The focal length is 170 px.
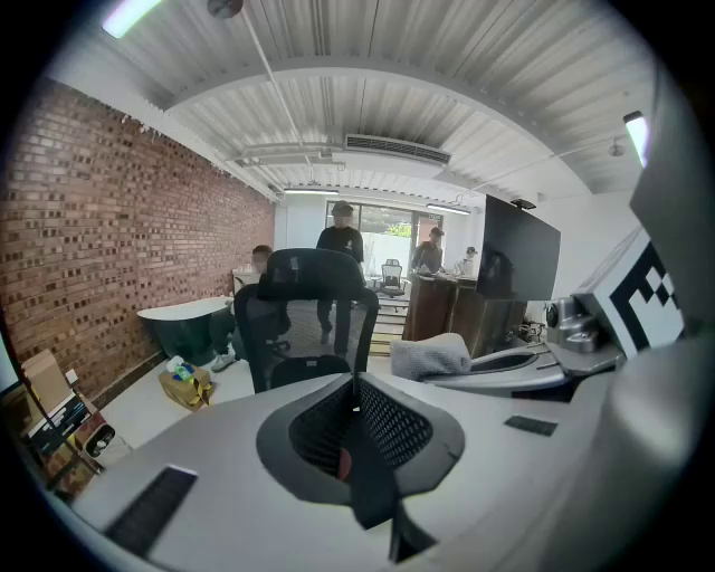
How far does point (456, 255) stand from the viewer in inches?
147.68

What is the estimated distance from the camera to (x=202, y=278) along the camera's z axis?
174.7 centimetres

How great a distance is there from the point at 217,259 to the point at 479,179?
428.9cm

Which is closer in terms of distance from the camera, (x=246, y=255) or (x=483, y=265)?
(x=483, y=265)

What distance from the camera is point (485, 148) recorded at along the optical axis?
140.2cm

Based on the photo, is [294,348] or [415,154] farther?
[415,154]

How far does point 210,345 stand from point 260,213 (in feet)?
8.551

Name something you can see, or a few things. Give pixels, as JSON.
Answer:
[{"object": "cloth", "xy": [431, 356]}]

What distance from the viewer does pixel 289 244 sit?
11.784 feet

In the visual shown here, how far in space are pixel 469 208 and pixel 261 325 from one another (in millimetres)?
4572

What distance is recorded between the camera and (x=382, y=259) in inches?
151.68

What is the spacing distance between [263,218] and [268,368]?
11.049 feet

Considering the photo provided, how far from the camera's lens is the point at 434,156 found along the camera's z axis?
1590 millimetres

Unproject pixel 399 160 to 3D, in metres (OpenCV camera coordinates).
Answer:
(0.506, -1.487, 1.718)

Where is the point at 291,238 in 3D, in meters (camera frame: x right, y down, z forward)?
(-1.482, -1.033, 3.574)

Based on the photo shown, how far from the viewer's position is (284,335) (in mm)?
495

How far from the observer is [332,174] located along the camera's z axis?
2.791 m

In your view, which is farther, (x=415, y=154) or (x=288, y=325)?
(x=415, y=154)
